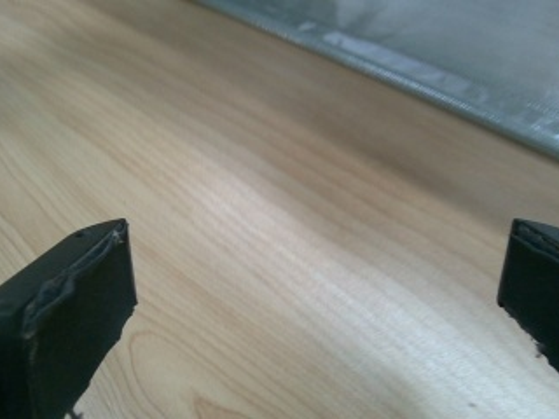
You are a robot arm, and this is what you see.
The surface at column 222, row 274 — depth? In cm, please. That's 18.5 centimeters.
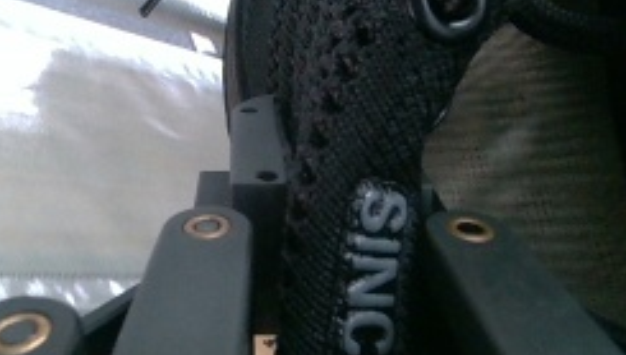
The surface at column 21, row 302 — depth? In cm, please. That's 6.3 centimeters.
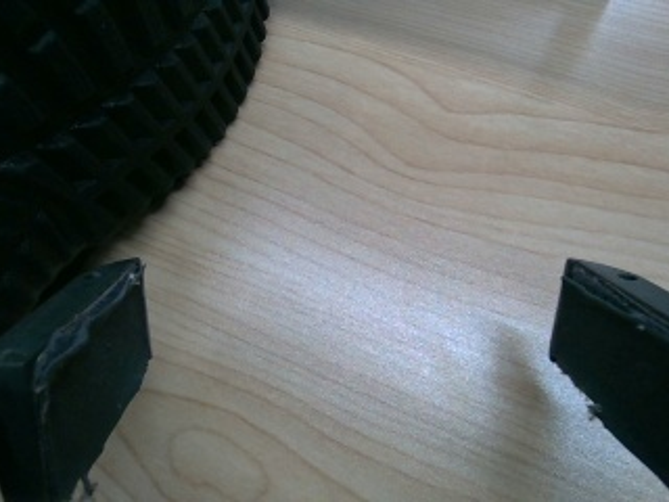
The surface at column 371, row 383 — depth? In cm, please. That's 11.0 centimeters.
